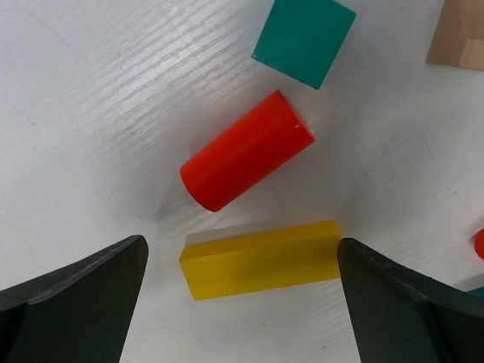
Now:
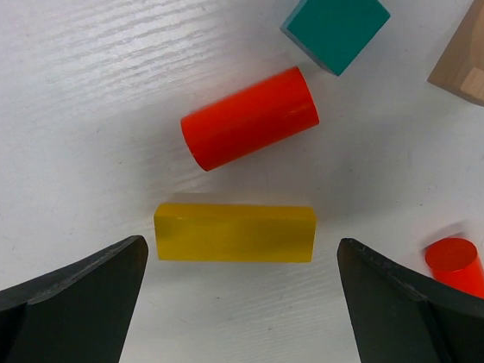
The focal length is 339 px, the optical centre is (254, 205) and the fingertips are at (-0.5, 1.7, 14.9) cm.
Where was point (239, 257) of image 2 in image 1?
[270, 285]
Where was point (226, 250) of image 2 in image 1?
[254, 280]
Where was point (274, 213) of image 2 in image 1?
[295, 235]
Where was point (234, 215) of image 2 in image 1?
[254, 244]
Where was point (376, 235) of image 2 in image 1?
[412, 234]
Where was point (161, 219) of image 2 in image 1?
[187, 262]
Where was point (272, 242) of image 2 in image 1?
[299, 265]
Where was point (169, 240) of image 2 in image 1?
[199, 280]
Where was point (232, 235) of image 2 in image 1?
[258, 266]
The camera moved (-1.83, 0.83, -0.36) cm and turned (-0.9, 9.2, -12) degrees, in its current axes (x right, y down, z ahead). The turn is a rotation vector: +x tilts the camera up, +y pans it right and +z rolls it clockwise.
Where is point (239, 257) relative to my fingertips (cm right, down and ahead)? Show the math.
Same point in image 1: (270, 285)
Lens distortion: small
Without the rotation = (270, 285) rotated by (0.9, -9.2, 12) degrees = (199, 276)
Disparity in x = 199 - 239 = -40 px
Pixels from centre = 199 - 254 = -55 px
Depth = (focal length * move right - pixels from centre * move ahead) / disparity = (339 * (-1.83) - (-55) * (-0.36)) / (-40) = (-620.37 - 19.8) / (-40) = -640.17 / (-40) = 16.0 cm
Right of the camera = (x - centre x) * depth / focal length = (239 - 254) * 16.0 / 339 = -0.7 cm
Down from the camera = (y - centre y) * depth / focal length = (257 - 205) * 16.0 / 339 = 2.5 cm
From the fingertips = (right, down, depth) - fingertips = (-0.7, 2.5, 16.0) - (-0.5, 1.7, 14.9) = (-0.2, 0.8, 1.1) cm
Between the fingers? maybe
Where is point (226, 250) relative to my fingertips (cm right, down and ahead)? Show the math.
Same point in image 1: (254, 280)
Lens distortion: small
Without the rotation = (254, 280) rotated by (0.9, -9.2, 12) degrees = (184, 268)
Disparity in x = 184 - 226 = -42 px
Pixels from centre = 184 - 254 = -70 px
Depth = (focal length * move right - pixels from centre * move ahead) / disparity = (339 * (-1.83) - (-70) * (-0.36)) / (-42) = (-620.37 - 25.2) / (-42) = -645.57 / (-42) = 15.4 cm
Right of the camera = (x - centre x) * depth / focal length = (226 - 254) * 15.4 / 339 = -1.3 cm
Down from the camera = (y - centre y) * depth / focal length = (250 - 205) * 15.4 / 339 = 2.0 cm
From the fingertips = (right, down, depth) - fingertips = (-1.3, 2.0, 15.4) - (-0.5, 1.7, 14.9) = (-0.8, 0.3, 0.5) cm
Between the fingers? yes
